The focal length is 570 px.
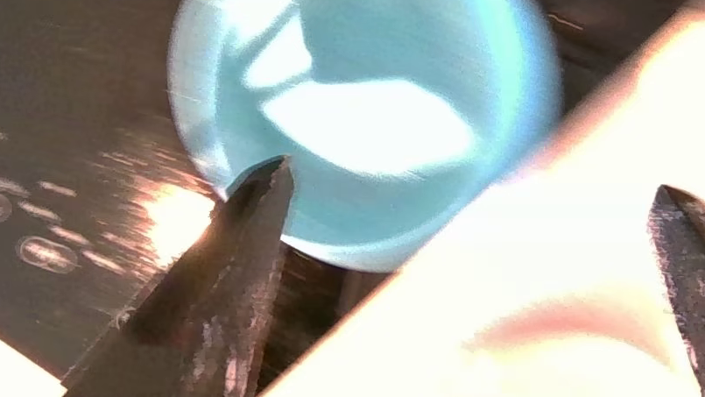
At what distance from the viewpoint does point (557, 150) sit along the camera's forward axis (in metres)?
0.26

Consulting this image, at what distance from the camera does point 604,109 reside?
0.26 meters

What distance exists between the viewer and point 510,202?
262mm

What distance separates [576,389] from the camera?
29.8cm

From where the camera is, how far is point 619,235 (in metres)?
0.27

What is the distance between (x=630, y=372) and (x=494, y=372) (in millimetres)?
82

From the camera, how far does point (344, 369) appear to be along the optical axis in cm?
27.7

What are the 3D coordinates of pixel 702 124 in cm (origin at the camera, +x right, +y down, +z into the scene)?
(17.0, -3.6, 25.9)

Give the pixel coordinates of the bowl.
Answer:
(366, 87)

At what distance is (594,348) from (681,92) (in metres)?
0.14

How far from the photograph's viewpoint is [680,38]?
249 mm

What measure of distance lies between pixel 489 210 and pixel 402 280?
2.07 inches

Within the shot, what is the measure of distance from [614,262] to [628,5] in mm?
124

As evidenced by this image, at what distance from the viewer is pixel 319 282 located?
26.3 cm

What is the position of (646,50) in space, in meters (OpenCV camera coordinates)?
(0.135, -0.068, 0.249)
